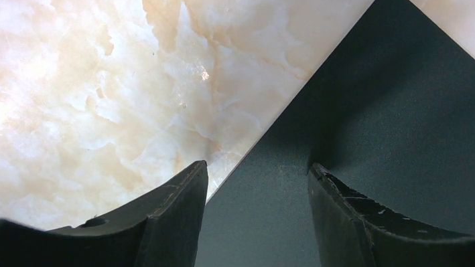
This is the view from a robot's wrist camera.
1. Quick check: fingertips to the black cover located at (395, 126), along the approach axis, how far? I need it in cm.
1.1 cm
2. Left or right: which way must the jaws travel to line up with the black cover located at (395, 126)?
right
